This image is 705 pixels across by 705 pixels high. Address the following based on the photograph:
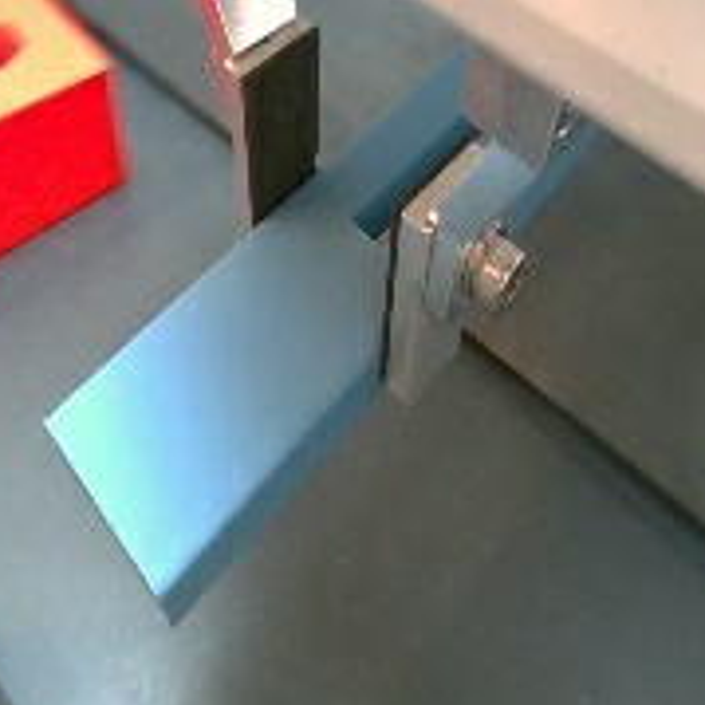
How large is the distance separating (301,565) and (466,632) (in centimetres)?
6.2

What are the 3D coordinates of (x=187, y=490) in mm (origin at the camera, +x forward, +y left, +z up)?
(123, 34, -21)

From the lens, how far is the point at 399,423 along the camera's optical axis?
26.1cm

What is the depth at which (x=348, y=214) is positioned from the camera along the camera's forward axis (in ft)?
0.526

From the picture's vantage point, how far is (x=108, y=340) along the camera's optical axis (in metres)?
0.267

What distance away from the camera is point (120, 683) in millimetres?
194

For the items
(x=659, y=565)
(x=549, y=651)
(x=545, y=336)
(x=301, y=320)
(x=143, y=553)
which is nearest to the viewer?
(x=143, y=553)

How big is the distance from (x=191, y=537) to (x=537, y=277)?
193mm

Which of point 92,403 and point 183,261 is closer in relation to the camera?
point 92,403

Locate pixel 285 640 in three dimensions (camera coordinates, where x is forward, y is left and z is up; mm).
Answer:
(209, 23, -75)

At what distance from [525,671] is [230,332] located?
144 mm

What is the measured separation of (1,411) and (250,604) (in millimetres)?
121

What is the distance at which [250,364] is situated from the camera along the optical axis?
13.7cm

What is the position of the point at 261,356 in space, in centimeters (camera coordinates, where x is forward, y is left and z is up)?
(13.9, 2.1, -0.1)

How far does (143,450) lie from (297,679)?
10.5cm

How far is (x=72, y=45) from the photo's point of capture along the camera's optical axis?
11.38 inches

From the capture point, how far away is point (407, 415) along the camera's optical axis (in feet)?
0.866

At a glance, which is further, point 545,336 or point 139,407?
point 545,336

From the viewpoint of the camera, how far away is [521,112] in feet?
0.367

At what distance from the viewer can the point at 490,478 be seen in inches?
9.92

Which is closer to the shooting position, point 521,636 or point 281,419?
point 281,419

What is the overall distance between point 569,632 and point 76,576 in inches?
7.02

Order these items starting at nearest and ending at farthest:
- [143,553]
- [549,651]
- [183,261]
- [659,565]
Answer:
1. [143,553]
2. [549,651]
3. [659,565]
4. [183,261]
